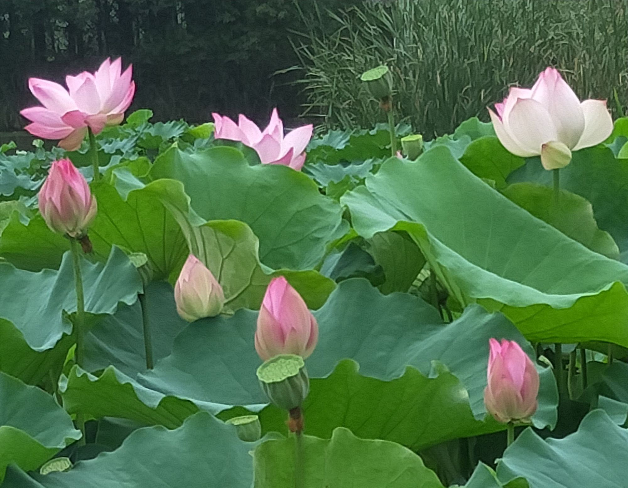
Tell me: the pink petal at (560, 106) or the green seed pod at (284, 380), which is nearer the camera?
The green seed pod
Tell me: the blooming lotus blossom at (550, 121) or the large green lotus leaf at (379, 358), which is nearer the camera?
The large green lotus leaf
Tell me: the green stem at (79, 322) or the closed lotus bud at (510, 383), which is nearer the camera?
The closed lotus bud
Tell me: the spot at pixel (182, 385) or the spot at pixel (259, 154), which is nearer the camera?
The spot at pixel (182, 385)
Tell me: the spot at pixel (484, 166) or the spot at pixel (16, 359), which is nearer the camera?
The spot at pixel (16, 359)
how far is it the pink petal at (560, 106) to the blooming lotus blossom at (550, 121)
Around 0.1ft
